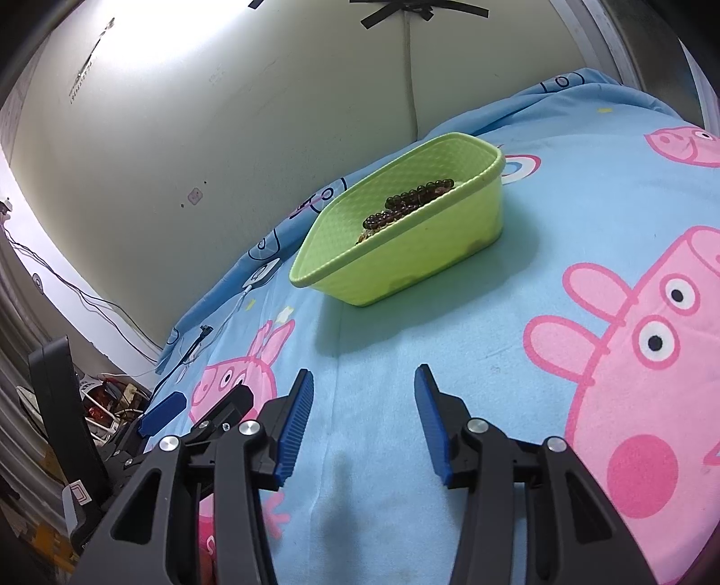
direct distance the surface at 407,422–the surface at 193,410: 31.9 cm.
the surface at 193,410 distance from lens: 30.4 cm.
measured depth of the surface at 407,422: 12.4 cm.
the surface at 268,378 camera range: 23.5 cm.
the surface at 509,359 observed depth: 11.2 cm.
